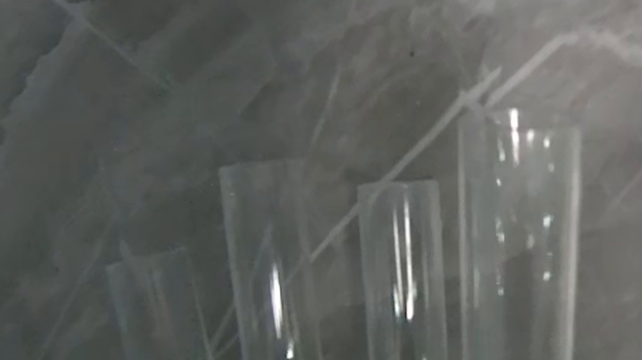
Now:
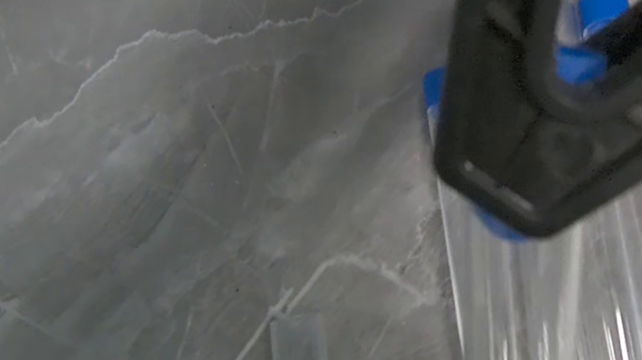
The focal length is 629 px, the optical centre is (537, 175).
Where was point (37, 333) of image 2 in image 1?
[117, 58]
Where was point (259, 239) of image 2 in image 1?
out of view
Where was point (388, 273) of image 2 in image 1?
out of view
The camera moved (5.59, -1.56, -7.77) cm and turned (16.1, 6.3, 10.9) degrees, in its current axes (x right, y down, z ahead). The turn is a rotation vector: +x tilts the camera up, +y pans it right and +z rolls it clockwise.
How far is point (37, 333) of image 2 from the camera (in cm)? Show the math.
In image 1: (117, 58)
Lens distortion: small, but non-square pixels can throw off triangulation
Estimated depth ≈ 20.4 cm
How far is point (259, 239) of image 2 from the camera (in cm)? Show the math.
In image 1: out of view, so can't triangulate
Estimated depth ≈ 20.0 cm
